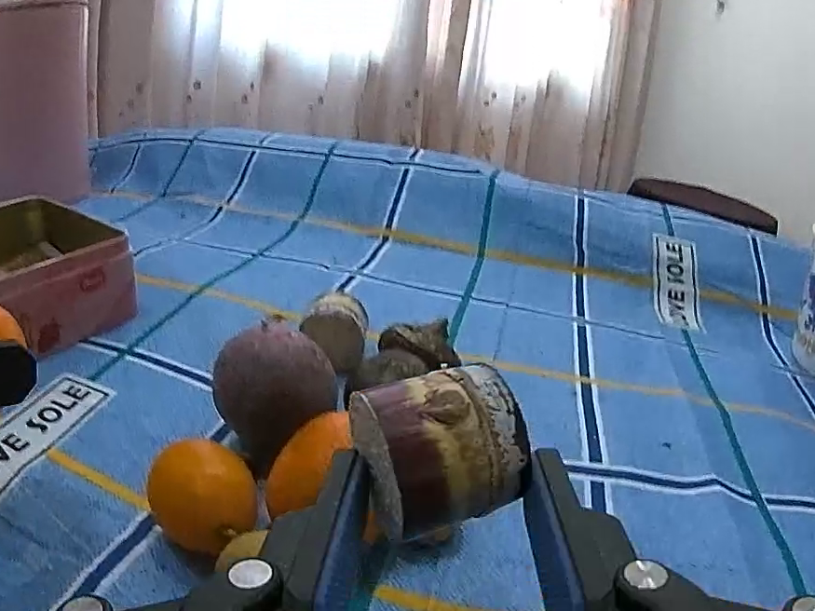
The width across the firm sugarcane chunk works out to 3.2 centimeters.
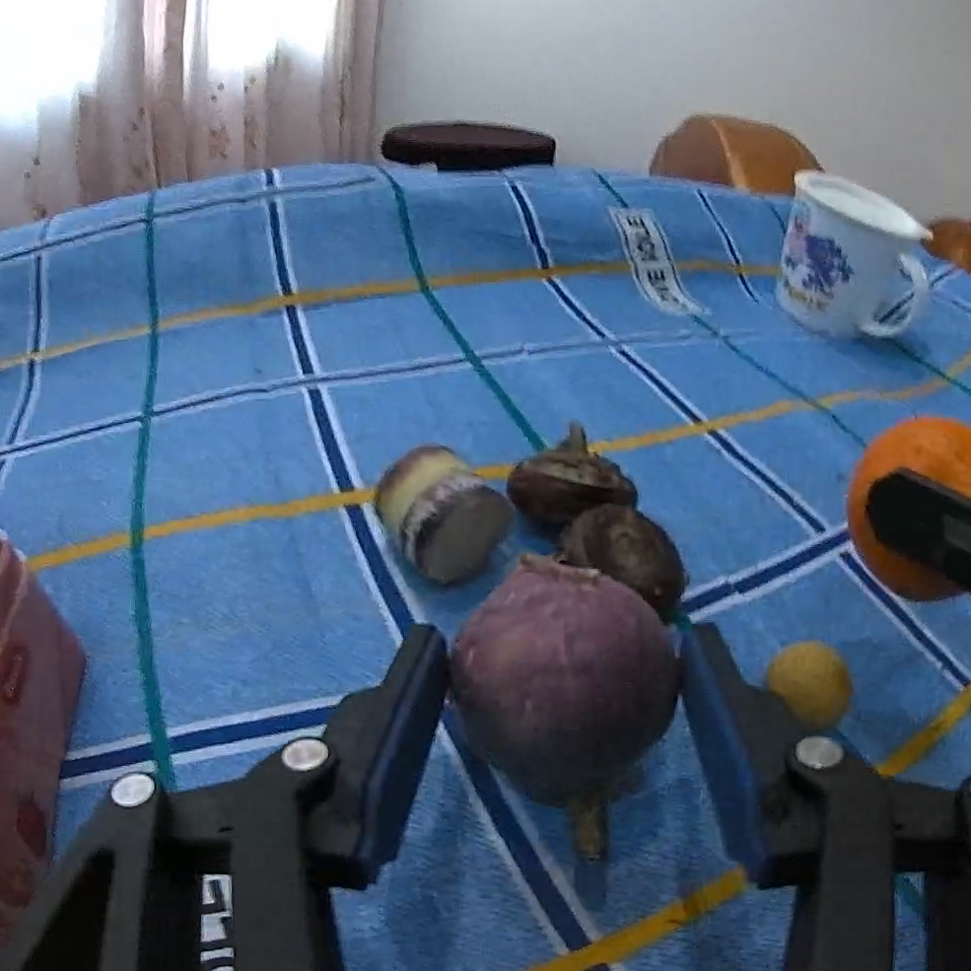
The width across the small jar works out to 4.2 centimeters.
